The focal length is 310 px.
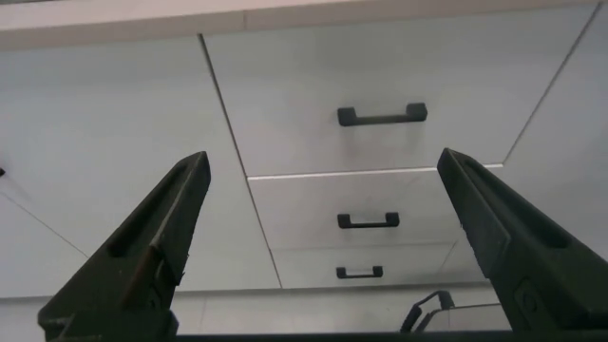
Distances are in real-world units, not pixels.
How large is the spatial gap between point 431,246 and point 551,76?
1.315 ft

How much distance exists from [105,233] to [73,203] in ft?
0.321

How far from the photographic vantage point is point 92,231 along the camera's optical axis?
1.865ft

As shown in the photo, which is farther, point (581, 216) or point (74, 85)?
point (581, 216)

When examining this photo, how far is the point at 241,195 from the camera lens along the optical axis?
491 mm

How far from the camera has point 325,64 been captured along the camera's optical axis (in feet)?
1.053

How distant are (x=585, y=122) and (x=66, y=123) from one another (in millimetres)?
654

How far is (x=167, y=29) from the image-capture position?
0.934 feet

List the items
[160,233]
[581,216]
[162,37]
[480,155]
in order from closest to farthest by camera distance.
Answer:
[160,233]
[162,37]
[480,155]
[581,216]

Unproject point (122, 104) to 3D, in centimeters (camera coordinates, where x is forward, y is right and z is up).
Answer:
(35.2, -20.5, 8.1)

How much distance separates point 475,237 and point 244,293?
0.868 meters

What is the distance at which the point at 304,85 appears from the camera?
34.1 cm

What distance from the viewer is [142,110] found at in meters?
0.361

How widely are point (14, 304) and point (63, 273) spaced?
37.7 centimetres

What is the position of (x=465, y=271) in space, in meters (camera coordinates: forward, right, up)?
(0.753, 0.401, -0.237)

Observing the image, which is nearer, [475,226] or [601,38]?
[475,226]

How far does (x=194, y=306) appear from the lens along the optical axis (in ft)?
2.832

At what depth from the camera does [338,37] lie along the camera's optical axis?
0.300 m

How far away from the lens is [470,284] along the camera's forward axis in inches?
33.78

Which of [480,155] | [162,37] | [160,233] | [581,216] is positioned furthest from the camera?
[581,216]

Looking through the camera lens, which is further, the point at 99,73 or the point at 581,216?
the point at 581,216

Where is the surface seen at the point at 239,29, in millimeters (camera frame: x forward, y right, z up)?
(287, -58, 135)
